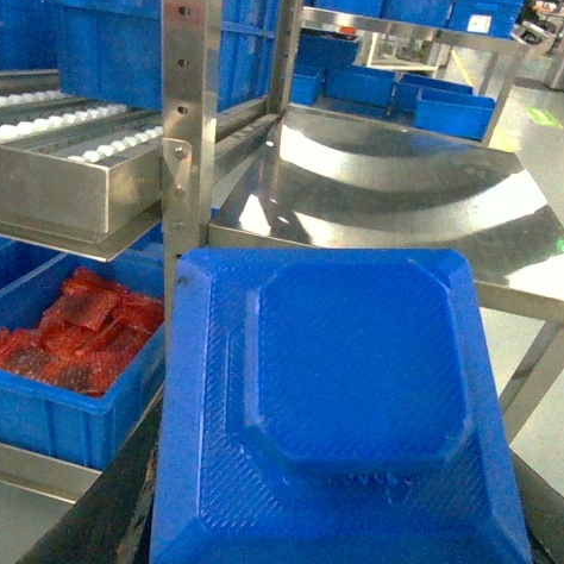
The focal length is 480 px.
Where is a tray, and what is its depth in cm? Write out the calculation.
Pixel: (336, 398)
Edge pixels: (163, 405), (499, 405)
Apparent span = 499 - 163 = 336 px
Real span ~ 4.5 cm
Distance from the camera = focal length * real span / apparent span = 480 * 4.5 / 336 = 6.4 cm
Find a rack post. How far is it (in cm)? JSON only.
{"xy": [189, 113], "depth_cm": 54.0}
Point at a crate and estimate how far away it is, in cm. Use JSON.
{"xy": [19, 405], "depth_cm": 75.9}
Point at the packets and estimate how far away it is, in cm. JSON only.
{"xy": [73, 339], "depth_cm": 97.4}
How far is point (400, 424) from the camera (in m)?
0.060
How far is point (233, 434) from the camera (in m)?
0.060
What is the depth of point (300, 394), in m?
0.061
